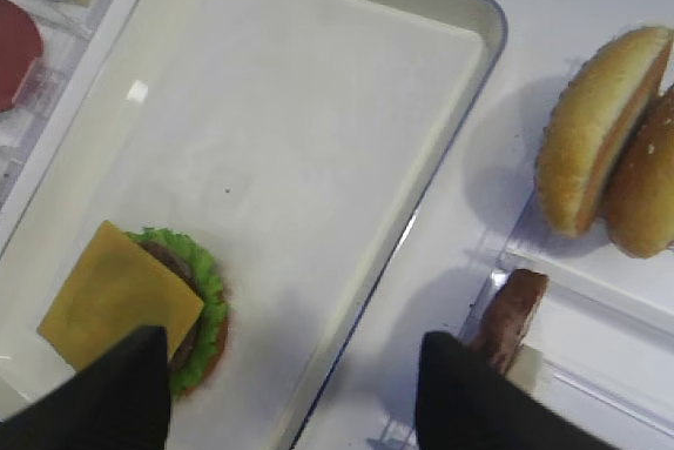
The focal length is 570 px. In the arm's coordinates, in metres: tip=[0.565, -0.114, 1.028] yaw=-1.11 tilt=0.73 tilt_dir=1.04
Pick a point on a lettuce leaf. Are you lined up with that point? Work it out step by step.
Lettuce leaf: at (210, 287)
Going straight down, the gripper lands at: (467, 364)
Offset right in the picture ≈ -0.144 m
Offset up in the picture ≈ 0.045 m
Picture right, in the arm's axes = (cos(yaw), sin(yaw)) = (cos(-1.11), sin(-1.11)) = (0.445, -0.896)
Picture up, in the arm's axes = (-sin(yaw), cos(yaw)) = (0.896, 0.445)
Move = offset right × picture right + offset up × picture up = -0.144 × (0.445, -0.896) + 0.045 × (0.896, 0.445) = (-0.024, 0.149) m
Target = tip + move = (0.565, -0.114) + (-0.024, 0.149) = (0.541, 0.035) m
Distance to move = √((-0.024)² + 0.149²) = 0.151 m
Lined up (within 0.02 m)? 0.151 ≥ 0.02, so no
